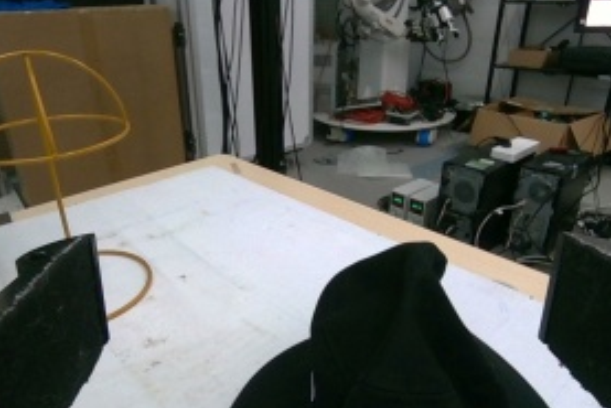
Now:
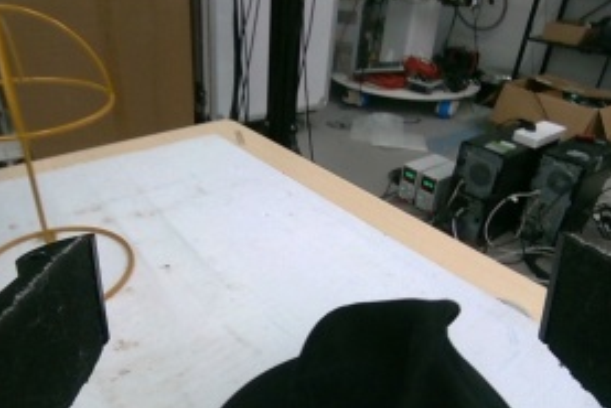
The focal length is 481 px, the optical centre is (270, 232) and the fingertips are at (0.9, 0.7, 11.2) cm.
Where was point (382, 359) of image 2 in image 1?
[385, 294]
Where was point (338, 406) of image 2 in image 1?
[353, 338]
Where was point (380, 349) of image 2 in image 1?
[383, 287]
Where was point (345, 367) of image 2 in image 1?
[355, 308]
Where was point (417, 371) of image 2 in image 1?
[412, 284]
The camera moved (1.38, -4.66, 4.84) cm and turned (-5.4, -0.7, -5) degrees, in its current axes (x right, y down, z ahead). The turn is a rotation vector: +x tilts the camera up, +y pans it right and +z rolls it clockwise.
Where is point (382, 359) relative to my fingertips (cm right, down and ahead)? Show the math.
In image 1: (385, 294)
Lens distortion: small
Without the rotation = (385, 294) rotated by (5.4, 0.7, 5) degrees = (386, 258)
Disparity in y = 258 - 359 = -101 px
Pixels from centre = 258 - 232 = 26 px
Depth = (focal length · move down - pixels from centre · move ahead) / disparity = (481 · (-4.66) - 26 · 4.84) / (-101) = (-2241.46 - 125.84) / (-101) = -2367.3 / (-101) = 23.4 cm
Right of the camera = (x - centre x) · depth / focal length = (382 - 270) · 23.4 / 481 = 5.4 cm
Down from the camera = (y - centre y) · depth / focal length = (359 - 232) · 23.4 / 481 = 6.2 cm
Offset = (right, down, depth) - fingertips = (5.4, 6.2, 23.4) - (0.9, 0.7, 11.2) = (4.5, 5.5, 12.2) cm
Between the fingers? no
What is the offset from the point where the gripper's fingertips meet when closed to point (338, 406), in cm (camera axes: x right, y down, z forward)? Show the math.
In image 1: (353, 338)
Lens distortion: small
Without the rotation = (353, 338) rotated by (5.4, 0.7, 5) degrees = (350, 298)
Disparity in y = 298 - 406 = -108 px
Pixels from centre = 298 - 232 = 66 px
Depth = (focal length · move down - pixels from centre · move ahead) / disparity = (481 · (-4.66) - 66 · 4.84) / (-108) = (-2241.46 - 319.44) / (-108) = -2560.9 / (-108) = 23.7 cm
Right of the camera = (x - centre x) · depth / focal length = (338 - 270) · 23.7 / 481 = 3.4 cm
Down from the camera = (y - centre y) · depth / focal length = (406 - 232) · 23.7 / 481 = 8.6 cm
Offset = (right, down, depth) - fingertips = (3.4, 8.6, 23.7) - (0.9, 0.7, 11.2) = (2.5, 7.9, 12.5) cm
Between the fingers? no
